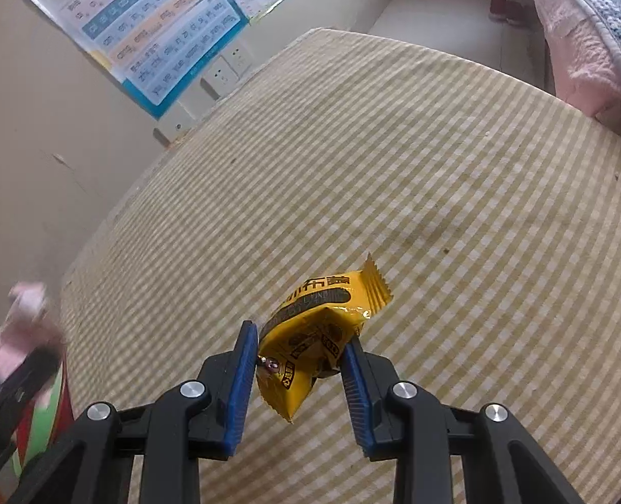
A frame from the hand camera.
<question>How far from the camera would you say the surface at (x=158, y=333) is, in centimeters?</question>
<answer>22.7 centimeters</answer>
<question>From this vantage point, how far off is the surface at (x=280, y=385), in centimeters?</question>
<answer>10.5 centimeters</answer>
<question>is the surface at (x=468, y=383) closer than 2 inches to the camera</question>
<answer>no</answer>
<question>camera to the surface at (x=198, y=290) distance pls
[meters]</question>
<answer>0.228 meters</answer>
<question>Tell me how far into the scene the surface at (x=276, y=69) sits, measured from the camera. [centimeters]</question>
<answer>33.4 centimeters</answer>
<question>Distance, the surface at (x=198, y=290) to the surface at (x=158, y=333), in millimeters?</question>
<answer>53 millimeters</answer>
